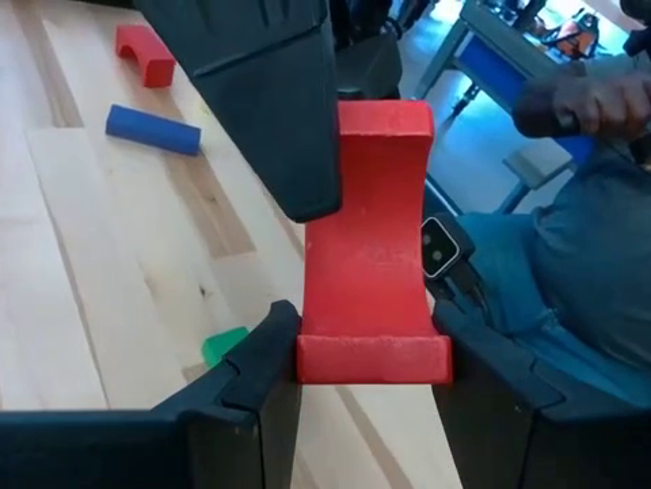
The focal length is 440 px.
Prompt: Could you estimate how far the point at 503,393 is from the camera, in centimeters?
Response: ~6.7 cm

Prompt: Less than 42 cm between the lens and the point at 140,379? (Y/N)
Response: Y

Prompt: The point at 18,21 closer than the point at 326,347? (Y/N)
Response: N

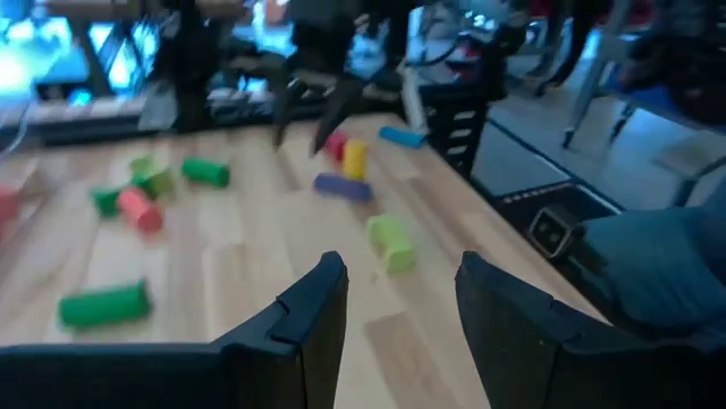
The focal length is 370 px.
Prompt: Could you estimate how far the point at 623,203 is from the camera, in centimeters?
Response: ~196.1 cm

Prompt: Less than 100 cm between the lens and the point at 61,155? (Y/N)
Response: Y

Prompt: The point at 32,56 closer than the point at 444,78? (Y/N)
Response: N

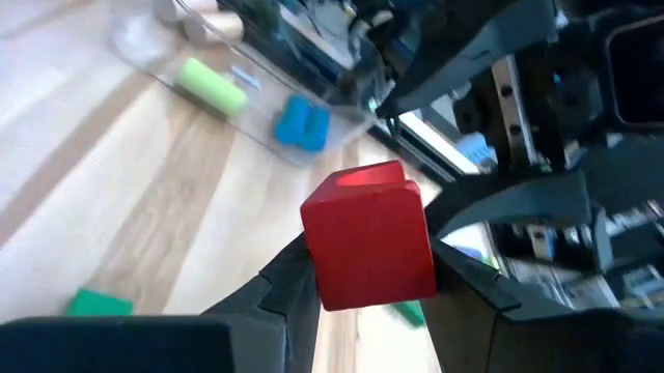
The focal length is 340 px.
Prompt: Could you estimate how far the point at 270,205 is from the camera, in centimeters?
Response: ~31.8 cm

Prompt: Less than 20 cm between the lens and the point at 272,54? (Y/N)
Response: N

Prompt: The point at 194,324 closer than the point at 229,21? (Y/N)
Response: Y

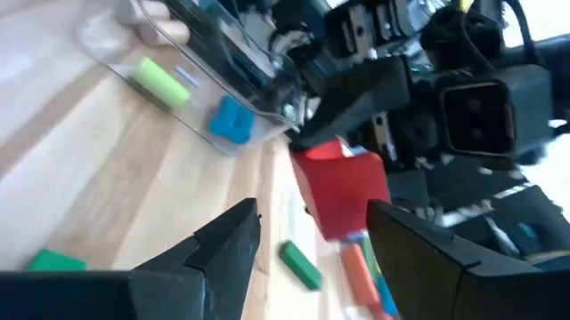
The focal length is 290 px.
Prompt: Could you estimate how far the point at 348,298 is from the camera, in centimeters?
Response: ~45.2 cm

Prompt: Less than 38 cm between the lens and the point at 70,124? (Y/N)
Response: Y

Prompt: The point at 347,37 closer than the point at 549,124? (Y/N)
Response: N

